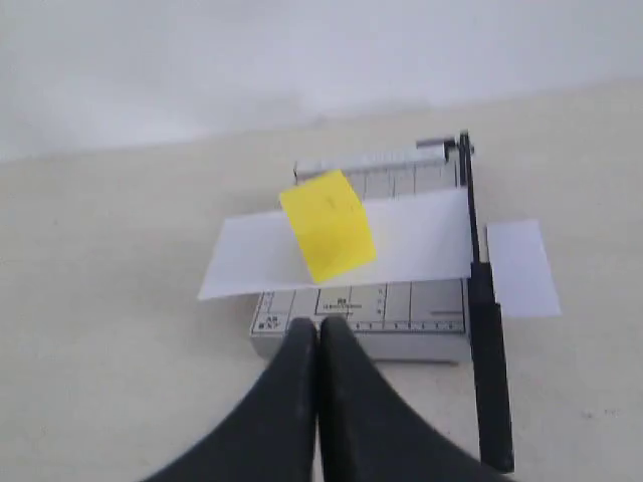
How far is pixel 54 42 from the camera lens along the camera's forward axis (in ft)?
2.199

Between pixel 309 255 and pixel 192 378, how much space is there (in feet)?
0.513

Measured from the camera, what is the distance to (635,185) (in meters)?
0.460

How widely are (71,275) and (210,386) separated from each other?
0.896 ft

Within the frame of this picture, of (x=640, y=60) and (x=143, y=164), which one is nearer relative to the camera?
(x=640, y=60)

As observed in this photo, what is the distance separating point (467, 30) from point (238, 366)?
0.433 meters

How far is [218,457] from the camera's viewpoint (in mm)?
64

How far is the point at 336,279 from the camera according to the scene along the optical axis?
16.72 inches

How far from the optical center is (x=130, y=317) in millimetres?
516

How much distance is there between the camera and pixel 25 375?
0.495m

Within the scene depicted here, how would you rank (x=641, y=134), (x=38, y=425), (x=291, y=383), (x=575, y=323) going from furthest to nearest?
(x=641, y=134) > (x=38, y=425) > (x=575, y=323) > (x=291, y=383)

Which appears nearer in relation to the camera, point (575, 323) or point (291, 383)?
point (291, 383)

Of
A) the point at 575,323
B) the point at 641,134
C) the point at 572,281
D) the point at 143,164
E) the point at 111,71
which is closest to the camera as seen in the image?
the point at 575,323

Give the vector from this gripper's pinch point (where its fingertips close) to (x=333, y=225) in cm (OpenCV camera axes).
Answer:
(1.1, -2.8, 27.1)

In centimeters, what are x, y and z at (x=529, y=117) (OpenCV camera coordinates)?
(24.2, -11.8, 57.6)

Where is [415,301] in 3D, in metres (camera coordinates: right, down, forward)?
(0.075, 0.064, 0.387)

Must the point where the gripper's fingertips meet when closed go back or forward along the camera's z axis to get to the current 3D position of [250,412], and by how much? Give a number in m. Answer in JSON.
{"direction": "back", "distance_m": 0.044}

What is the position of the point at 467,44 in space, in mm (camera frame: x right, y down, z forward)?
(169, -201, 571)

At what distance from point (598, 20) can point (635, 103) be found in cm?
9.8

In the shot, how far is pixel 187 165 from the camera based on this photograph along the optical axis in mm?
717

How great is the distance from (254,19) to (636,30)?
0.419 m

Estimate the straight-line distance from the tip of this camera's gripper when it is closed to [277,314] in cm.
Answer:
30.1

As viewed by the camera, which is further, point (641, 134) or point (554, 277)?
point (641, 134)

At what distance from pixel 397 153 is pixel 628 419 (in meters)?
0.306

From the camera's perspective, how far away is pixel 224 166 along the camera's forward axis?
0.685m

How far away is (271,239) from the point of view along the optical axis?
0.488 m

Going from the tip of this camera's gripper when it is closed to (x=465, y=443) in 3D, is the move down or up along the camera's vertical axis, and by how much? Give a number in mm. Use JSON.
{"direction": "down", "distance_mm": 119}
